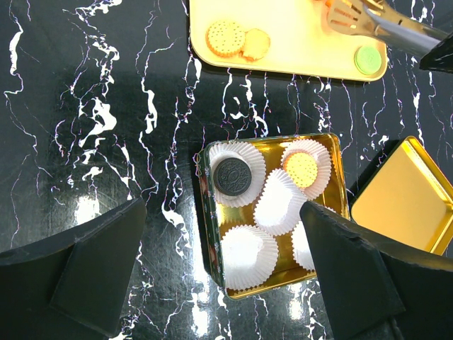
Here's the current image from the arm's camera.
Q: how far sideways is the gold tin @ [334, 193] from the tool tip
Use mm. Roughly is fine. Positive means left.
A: -137
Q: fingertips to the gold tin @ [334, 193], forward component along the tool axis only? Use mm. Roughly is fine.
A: 127
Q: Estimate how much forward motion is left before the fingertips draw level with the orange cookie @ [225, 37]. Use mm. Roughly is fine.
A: 269
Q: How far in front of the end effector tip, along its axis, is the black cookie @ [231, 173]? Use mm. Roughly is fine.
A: 131
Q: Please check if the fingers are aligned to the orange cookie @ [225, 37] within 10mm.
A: No.
